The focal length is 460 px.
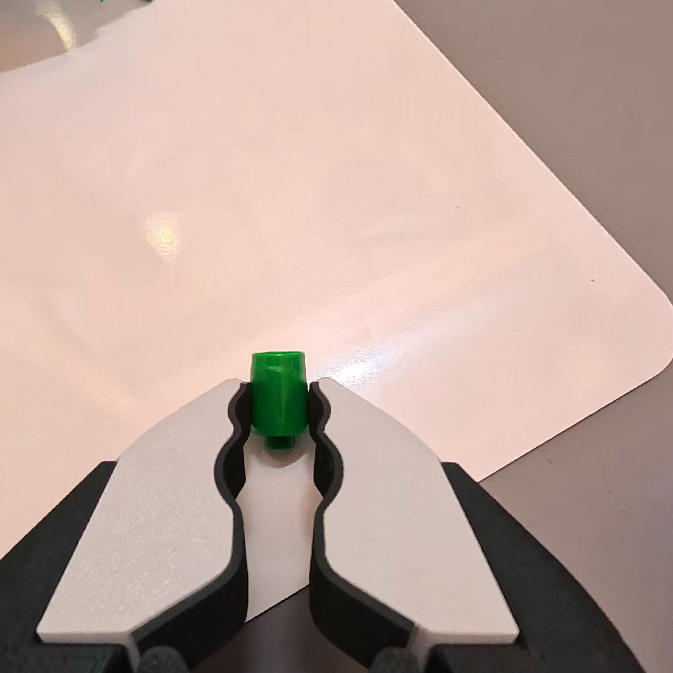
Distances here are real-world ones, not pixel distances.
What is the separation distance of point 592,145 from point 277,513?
176mm

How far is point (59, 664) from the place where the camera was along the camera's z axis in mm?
49

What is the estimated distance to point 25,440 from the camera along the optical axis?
135 mm

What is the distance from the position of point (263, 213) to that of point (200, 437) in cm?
10.4

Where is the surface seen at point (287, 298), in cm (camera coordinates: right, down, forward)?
(-1.9, -1.2, 16.3)

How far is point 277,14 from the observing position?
218mm

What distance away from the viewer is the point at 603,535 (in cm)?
13.7

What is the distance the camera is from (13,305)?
155 millimetres

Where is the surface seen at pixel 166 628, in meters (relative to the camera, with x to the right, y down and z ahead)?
(-0.024, 0.041, 0.056)

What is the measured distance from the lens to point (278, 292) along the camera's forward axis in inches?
6.43

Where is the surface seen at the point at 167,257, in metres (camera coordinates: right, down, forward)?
(-0.064, -0.027, 0.167)

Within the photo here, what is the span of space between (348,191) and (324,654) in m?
0.157

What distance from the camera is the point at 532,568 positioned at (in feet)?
0.237

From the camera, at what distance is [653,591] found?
0.132 metres

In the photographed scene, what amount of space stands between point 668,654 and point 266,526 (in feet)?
0.379

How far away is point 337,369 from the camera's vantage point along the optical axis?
0.153m
